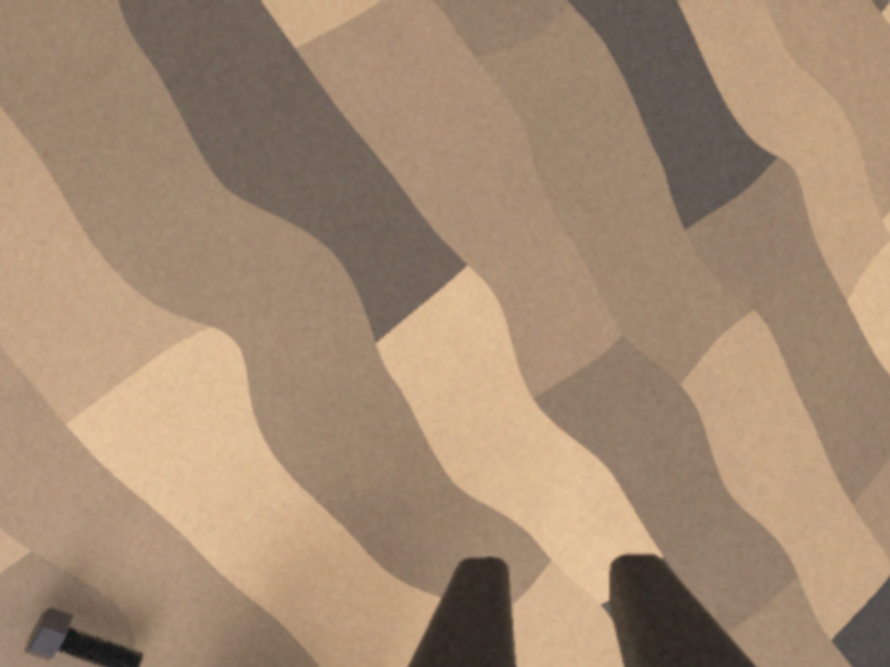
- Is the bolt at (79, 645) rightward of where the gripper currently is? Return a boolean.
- False
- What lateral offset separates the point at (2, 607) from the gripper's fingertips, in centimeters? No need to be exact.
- Roughly 15 cm left for the point at (2, 607).
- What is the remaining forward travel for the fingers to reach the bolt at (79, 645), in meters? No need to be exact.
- About 0.12 m along the axis.
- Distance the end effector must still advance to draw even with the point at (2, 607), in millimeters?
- 127 mm or so.
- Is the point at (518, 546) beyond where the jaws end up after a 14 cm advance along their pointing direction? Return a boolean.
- True
